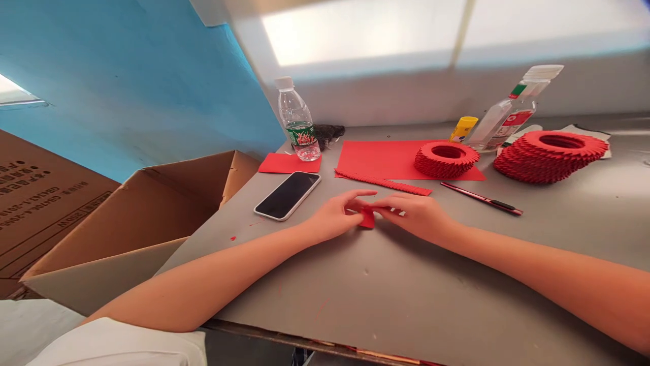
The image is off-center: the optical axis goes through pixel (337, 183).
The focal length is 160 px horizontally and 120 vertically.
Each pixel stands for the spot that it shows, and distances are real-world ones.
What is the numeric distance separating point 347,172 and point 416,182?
15.0cm

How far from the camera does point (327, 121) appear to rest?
54.9 centimetres

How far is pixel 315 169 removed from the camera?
0.401 metres

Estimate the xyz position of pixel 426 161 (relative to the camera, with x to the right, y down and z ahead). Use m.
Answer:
(0.183, -0.061, 0.329)

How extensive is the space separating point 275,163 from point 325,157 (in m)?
0.135

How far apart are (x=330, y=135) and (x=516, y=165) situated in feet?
1.474

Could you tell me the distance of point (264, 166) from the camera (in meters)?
0.405

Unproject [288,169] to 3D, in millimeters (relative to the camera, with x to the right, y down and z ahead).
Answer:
(-122, -47, 399)

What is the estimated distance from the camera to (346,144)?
48.8 centimetres

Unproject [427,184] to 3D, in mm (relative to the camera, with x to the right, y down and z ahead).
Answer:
(188, 3, 331)

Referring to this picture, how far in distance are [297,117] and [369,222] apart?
1.018ft

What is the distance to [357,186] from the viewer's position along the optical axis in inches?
13.50

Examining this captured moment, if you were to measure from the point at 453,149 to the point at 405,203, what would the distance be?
0.252 meters

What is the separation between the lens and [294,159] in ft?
1.455

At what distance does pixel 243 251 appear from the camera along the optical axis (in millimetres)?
179

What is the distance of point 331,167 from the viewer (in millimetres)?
402

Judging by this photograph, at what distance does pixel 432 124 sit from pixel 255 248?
2.060ft

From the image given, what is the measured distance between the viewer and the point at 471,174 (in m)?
0.333
